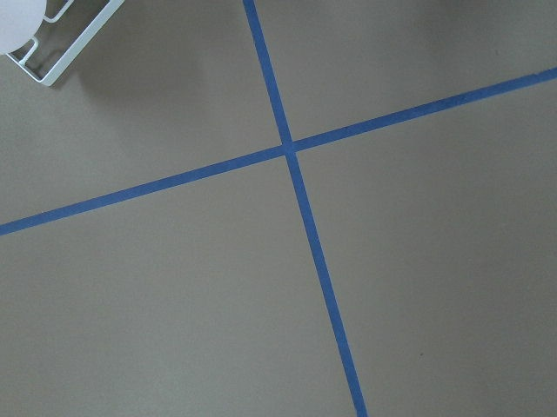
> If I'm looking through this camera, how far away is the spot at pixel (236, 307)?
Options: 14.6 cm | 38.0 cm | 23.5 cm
38.0 cm
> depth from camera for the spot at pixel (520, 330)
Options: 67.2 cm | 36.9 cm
36.9 cm
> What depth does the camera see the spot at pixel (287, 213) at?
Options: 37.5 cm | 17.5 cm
37.5 cm
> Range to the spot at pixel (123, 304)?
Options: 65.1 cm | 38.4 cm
38.4 cm
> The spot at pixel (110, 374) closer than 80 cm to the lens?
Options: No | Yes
Yes
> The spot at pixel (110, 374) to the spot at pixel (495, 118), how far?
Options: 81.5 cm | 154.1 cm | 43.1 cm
43.1 cm
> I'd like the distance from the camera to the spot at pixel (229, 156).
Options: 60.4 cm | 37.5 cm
37.5 cm
